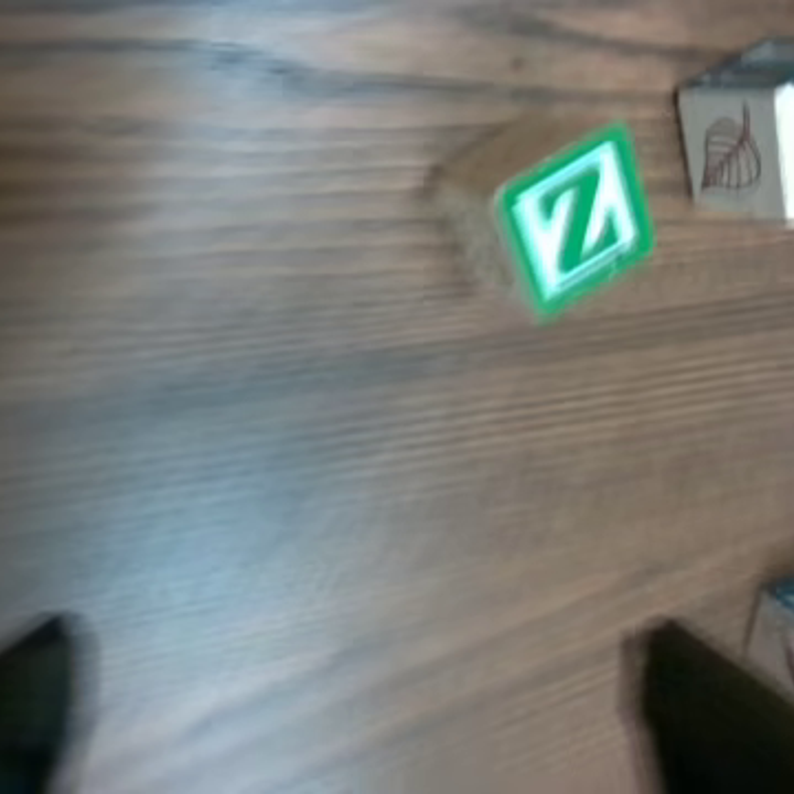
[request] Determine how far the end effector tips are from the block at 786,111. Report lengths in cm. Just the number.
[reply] 14.7
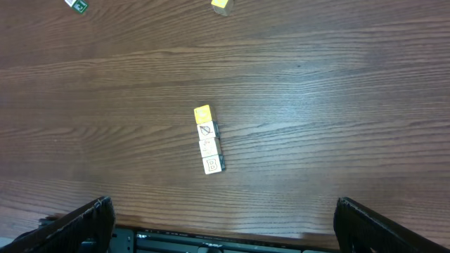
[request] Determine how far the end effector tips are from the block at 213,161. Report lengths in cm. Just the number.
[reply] 30.6
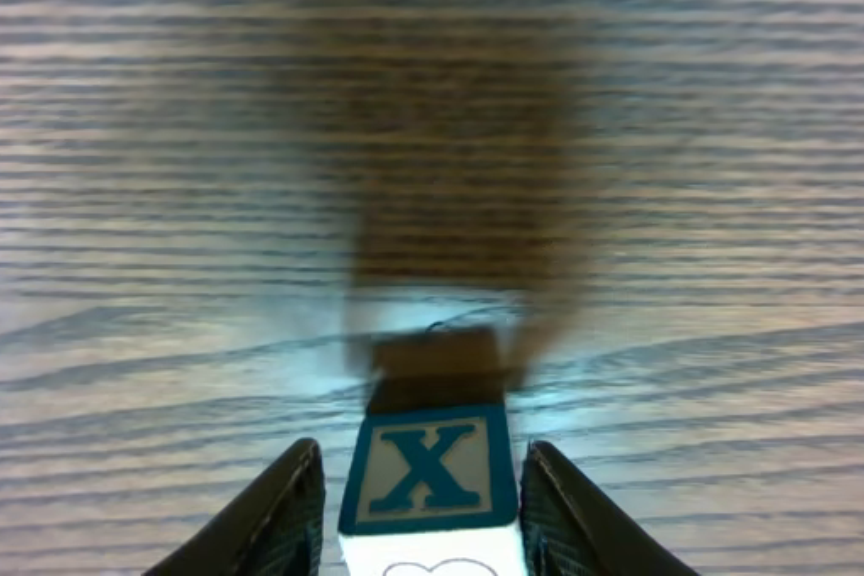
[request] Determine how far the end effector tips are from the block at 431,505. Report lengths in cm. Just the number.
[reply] 0.6
